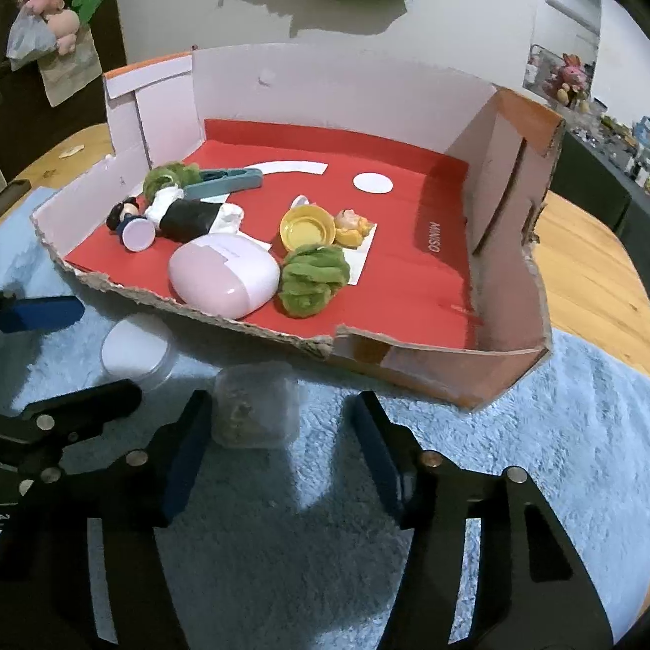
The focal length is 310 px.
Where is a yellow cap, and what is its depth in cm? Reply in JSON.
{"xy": [307, 228], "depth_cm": 16.0}
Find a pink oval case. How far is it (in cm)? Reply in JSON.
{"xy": [222, 280], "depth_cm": 12.2}
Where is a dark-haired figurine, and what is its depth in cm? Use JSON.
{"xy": [125, 215], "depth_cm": 16.3}
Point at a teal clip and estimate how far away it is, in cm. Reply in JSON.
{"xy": [225, 183], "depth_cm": 19.2}
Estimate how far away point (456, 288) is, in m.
0.146
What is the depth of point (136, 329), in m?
0.132
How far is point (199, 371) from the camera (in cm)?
12.9
